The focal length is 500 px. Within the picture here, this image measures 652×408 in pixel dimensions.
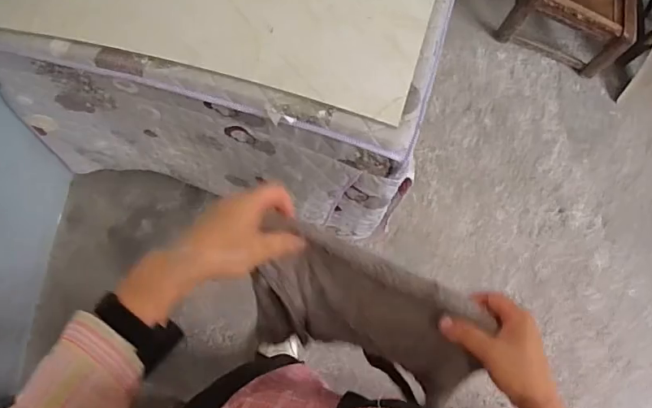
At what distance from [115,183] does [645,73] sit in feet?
5.677

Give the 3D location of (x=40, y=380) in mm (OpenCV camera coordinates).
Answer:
(-226, 132, 328)

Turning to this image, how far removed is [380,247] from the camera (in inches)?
54.52

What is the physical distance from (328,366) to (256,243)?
0.906 meters

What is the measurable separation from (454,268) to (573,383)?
0.539 metres

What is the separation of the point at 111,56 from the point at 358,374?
989 millimetres

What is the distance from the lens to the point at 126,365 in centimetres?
36.4

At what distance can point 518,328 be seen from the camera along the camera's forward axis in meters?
0.430

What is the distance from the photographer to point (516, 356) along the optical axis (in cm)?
41.6

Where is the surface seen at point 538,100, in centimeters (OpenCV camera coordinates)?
(69.2, -35.5, 151.7)

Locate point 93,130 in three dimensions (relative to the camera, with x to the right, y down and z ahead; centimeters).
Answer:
(-53.0, -17.8, 104.8)

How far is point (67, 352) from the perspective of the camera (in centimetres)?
34.1

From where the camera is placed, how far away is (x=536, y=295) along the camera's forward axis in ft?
4.558

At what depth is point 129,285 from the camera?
0.399 metres

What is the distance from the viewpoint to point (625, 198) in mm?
1472

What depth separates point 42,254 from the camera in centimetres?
117.9
